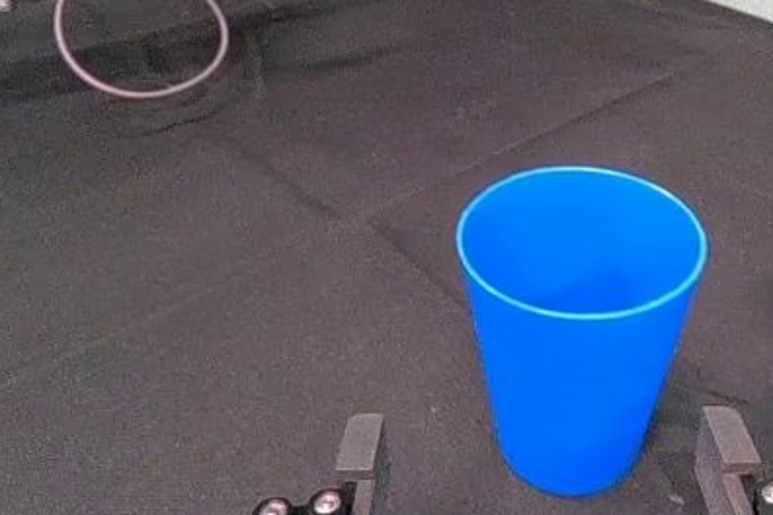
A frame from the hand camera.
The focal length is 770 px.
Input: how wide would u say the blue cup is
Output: About 5.6 cm, judging by the image.
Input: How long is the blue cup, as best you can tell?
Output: It's 9.2 cm long.
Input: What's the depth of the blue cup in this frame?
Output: Somewhere near 17.4 cm.
